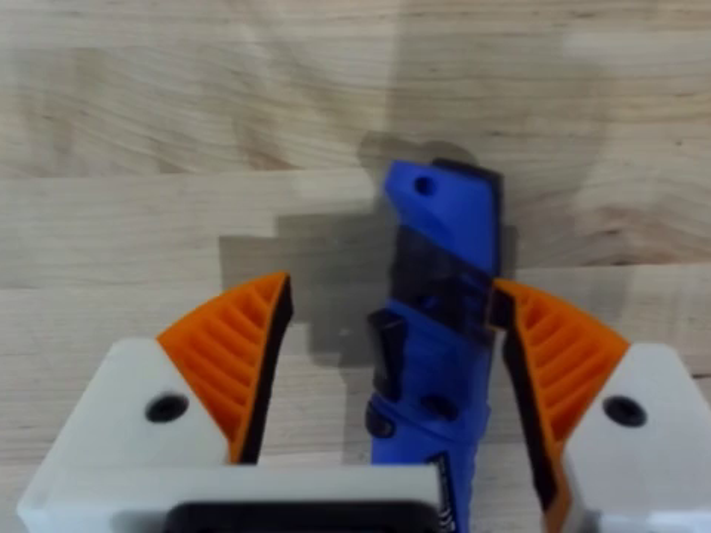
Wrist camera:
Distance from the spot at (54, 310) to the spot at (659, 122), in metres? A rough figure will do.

~0.26 meters

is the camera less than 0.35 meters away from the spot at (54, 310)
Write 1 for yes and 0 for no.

1

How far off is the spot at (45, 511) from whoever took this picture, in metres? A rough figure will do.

~0.10 meters

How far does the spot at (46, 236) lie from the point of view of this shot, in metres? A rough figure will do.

~0.23 meters

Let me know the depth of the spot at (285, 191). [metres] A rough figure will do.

~0.22 meters

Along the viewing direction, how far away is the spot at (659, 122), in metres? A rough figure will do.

~0.20 meters

